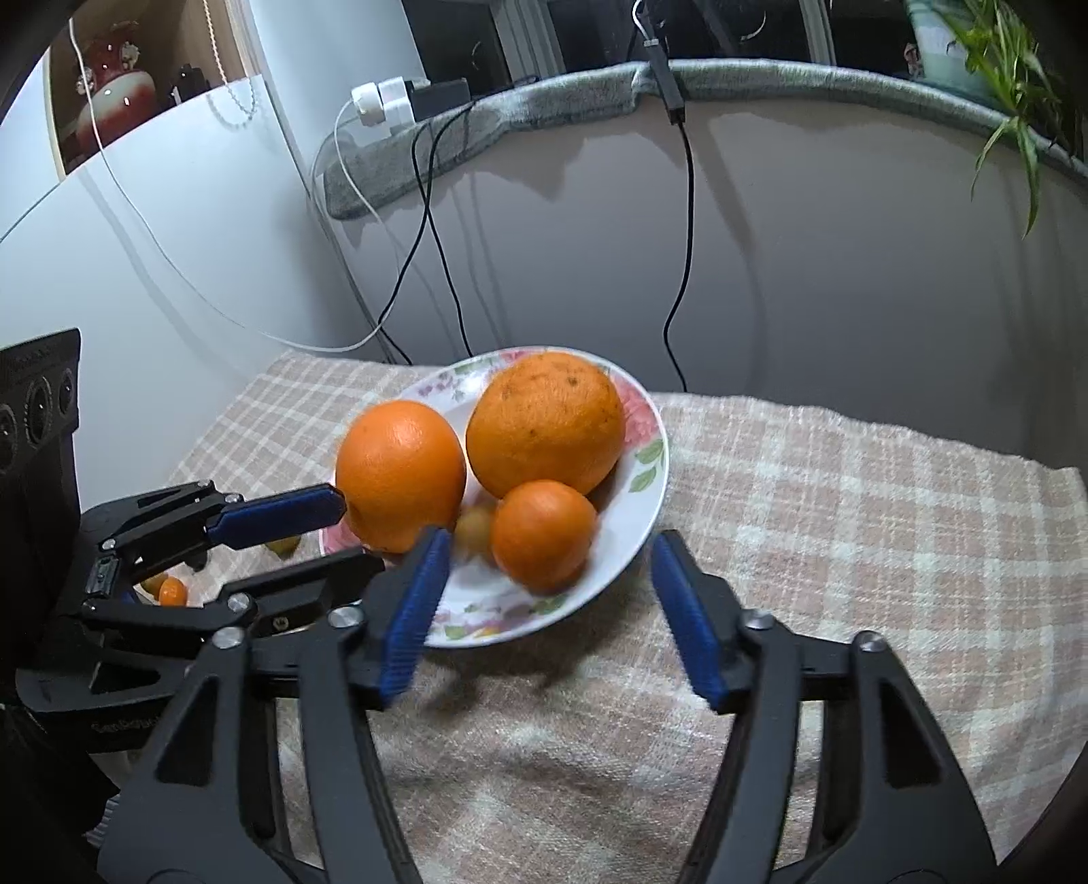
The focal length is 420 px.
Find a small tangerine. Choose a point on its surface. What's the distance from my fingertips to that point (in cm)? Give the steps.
Where the fingertips would meet: at (550, 544), depth ≈ 12.9 cm
Small tangerine: at (542, 534), depth ≈ 13.7 cm
Ahead = object depth − fingertip depth = 13.7 − 12.9 = 0.8 cm
Right of the fingertips ≈ -0.2 cm
Down from the fingertips ≈ -0.1 cm
Total distance = √(ahead² + right² + down²) = √(0.8² + (-0.2)² + (-0.1)²) = 0.8 cm
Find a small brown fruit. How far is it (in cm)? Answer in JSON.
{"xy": [474, 531], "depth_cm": 18.6}
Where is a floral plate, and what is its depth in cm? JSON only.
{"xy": [647, 477], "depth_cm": 17.1}
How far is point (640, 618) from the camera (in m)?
0.156
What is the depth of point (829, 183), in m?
0.214
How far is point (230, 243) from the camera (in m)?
0.373
